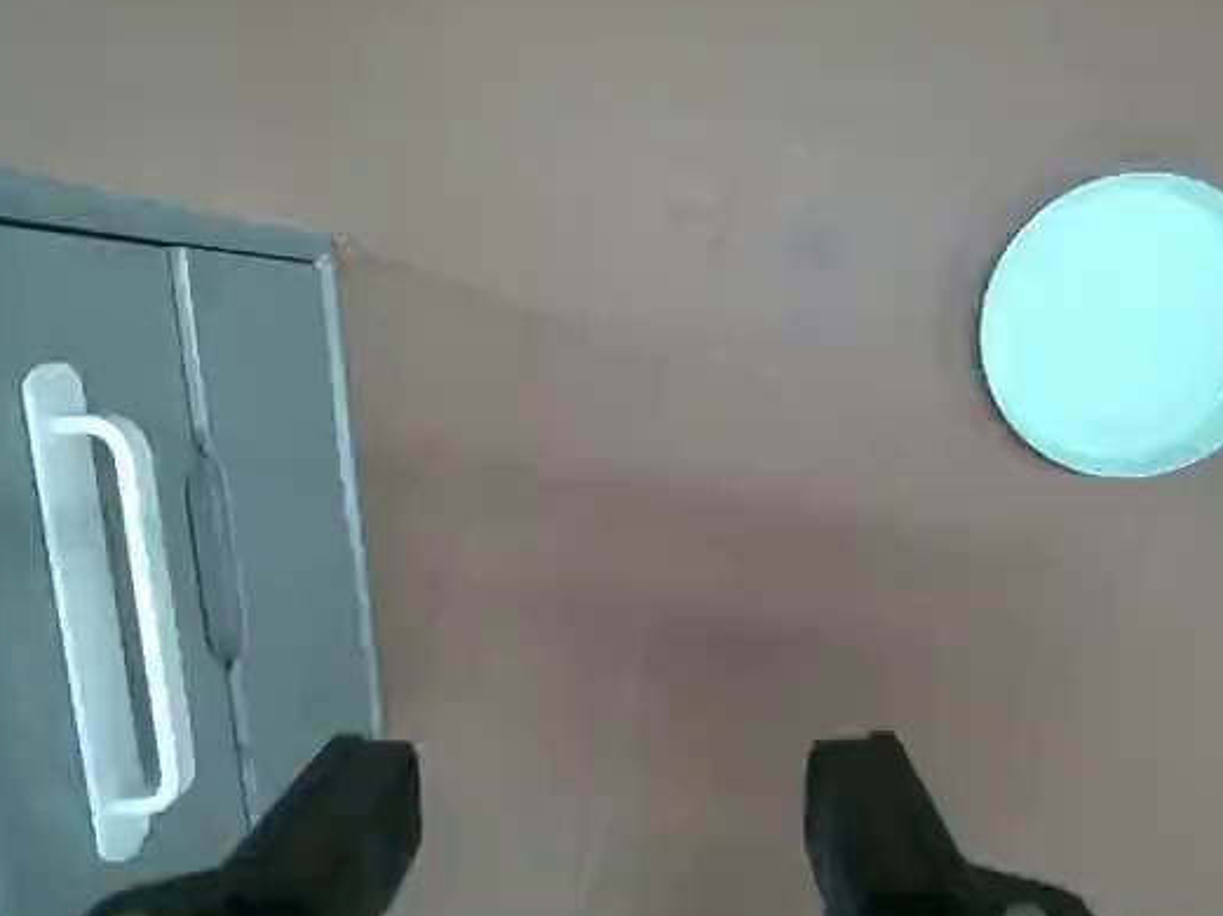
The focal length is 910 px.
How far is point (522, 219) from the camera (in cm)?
58.2
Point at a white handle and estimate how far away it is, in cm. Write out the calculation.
Position in the image: (62, 428)
Endpoints: (79, 376), (150, 816)
Apparent span = sqrt((150 - 79)^2 + (816 - 376)^2) = 446 px
True span ≈ 18.5 cm
Distance = focal length * true span / apparent span = 910 * 18.5 / 446 = 37.7 cm
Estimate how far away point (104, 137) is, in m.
0.592
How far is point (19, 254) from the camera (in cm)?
34.3
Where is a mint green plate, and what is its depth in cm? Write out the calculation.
Position in the image: (1134, 306)
Endpoints: (1136, 174), (1136, 475)
Apparent span = 475 - 174 = 301 px
True span ≈ 18.4 cm
Distance = focal length * true span / apparent span = 910 * 18.4 / 301 = 55.6 cm
